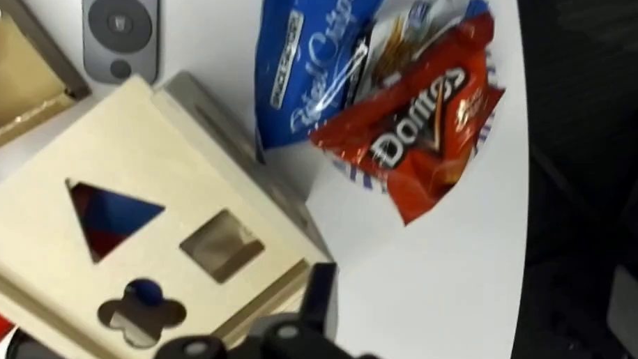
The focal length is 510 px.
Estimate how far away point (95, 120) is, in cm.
25.2
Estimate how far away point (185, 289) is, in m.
0.294
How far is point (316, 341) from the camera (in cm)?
11.2
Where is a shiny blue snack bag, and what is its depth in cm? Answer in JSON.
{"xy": [306, 62], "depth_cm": 32.1}
